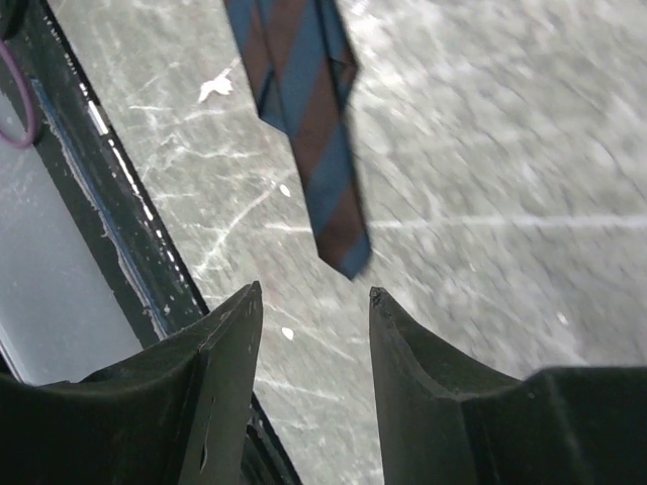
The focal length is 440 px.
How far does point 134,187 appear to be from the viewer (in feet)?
1.222

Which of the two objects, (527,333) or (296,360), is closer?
(527,333)

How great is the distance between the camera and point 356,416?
308 millimetres

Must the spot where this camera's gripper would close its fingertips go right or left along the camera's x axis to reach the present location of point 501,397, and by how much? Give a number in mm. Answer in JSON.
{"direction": "right", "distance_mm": 19}

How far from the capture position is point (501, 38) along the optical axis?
0.188m

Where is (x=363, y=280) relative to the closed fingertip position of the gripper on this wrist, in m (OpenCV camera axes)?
(0.028, 0.005, 0.119)

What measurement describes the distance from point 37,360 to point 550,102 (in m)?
0.719

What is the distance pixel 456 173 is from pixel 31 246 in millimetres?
516

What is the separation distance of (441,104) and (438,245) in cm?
7.2

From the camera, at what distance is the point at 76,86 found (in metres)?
0.376

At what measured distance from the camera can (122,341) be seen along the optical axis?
46.4 cm

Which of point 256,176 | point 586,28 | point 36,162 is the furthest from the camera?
point 36,162

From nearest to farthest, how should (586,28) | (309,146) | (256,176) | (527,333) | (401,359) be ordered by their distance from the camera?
(401,359)
(586,28)
(527,333)
(309,146)
(256,176)

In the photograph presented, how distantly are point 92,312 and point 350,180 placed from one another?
0.378 metres

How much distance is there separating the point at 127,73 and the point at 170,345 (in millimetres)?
308

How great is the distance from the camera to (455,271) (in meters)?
0.233

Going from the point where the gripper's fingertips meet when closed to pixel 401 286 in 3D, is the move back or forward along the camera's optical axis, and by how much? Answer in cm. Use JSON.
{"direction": "forward", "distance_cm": 10.5}

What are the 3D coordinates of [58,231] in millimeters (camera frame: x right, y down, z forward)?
(-285, -11, 472)

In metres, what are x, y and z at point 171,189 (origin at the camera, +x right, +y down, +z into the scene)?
(-0.120, -0.042, 0.347)

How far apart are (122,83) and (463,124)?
0.268m

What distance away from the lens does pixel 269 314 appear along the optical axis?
326mm

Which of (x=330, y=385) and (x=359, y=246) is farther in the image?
(x=330, y=385)

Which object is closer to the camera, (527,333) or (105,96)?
(527,333)

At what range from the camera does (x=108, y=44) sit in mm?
337

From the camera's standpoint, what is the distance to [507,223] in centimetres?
21.0

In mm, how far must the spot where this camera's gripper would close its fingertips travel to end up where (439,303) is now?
118

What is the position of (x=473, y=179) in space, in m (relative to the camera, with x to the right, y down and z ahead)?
(0.073, -0.031, 0.213)
